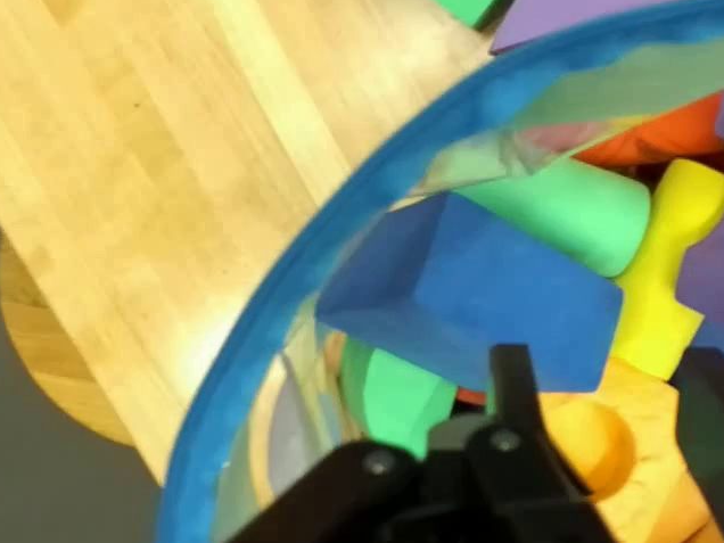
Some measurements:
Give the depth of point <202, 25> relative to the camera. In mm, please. About 466 mm
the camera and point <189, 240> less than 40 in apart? Yes
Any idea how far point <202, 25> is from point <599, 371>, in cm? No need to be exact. About 31 cm
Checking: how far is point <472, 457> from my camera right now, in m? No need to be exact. About 0.12 m
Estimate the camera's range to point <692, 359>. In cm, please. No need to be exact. About 16 cm
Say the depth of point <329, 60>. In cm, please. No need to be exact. About 45 cm
